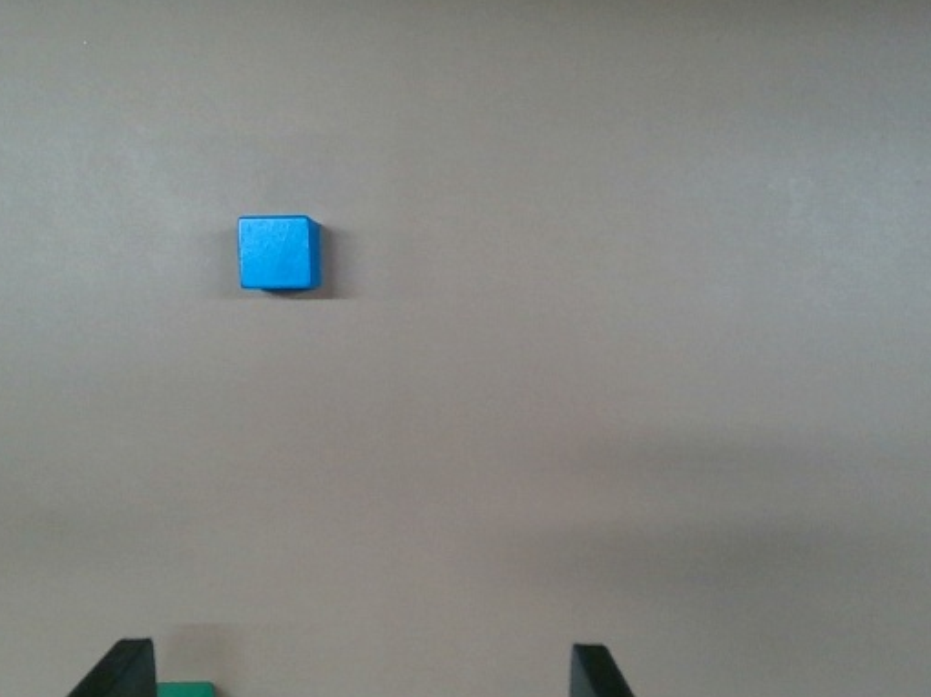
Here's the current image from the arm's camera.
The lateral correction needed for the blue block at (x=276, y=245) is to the left.
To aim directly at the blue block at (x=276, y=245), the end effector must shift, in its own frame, up.
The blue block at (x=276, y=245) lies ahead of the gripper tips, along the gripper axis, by 339 mm.
